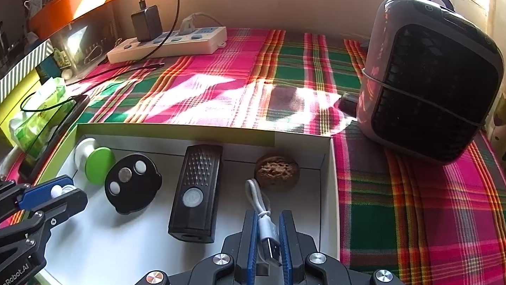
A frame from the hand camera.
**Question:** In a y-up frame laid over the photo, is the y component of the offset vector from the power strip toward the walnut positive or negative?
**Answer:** negative

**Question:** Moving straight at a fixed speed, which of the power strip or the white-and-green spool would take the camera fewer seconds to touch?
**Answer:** the white-and-green spool

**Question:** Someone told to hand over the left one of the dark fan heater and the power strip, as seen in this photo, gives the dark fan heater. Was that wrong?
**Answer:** yes

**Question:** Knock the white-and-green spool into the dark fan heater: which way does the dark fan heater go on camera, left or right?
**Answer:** right

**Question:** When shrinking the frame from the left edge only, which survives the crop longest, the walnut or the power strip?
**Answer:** the walnut

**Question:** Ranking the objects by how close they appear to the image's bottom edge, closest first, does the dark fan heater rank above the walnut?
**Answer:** no

